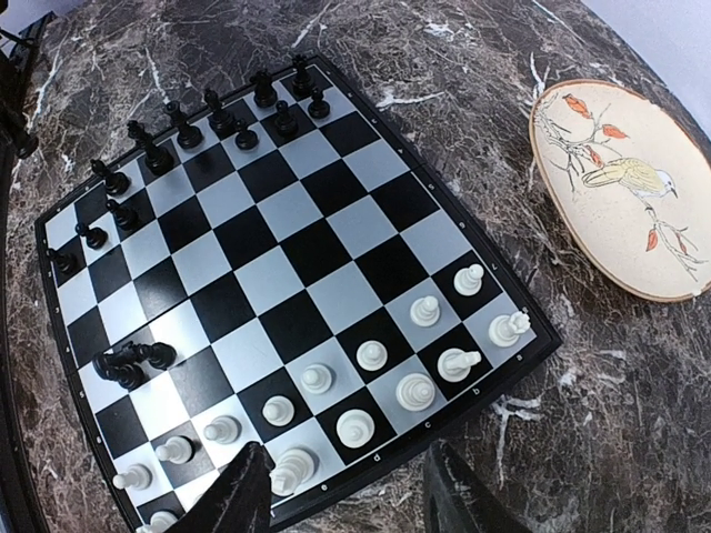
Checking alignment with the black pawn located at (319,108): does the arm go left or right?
That's left.
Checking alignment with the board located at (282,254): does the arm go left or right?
That's left.
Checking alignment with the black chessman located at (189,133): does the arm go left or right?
That's left.
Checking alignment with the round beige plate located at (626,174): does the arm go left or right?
That's right.
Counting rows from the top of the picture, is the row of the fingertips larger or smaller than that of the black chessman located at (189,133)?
The row number is larger for the fingertips.
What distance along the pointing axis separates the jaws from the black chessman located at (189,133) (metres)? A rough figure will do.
About 0.20 m along the axis.
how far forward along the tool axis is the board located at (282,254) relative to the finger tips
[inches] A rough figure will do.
Estimated 5 in.
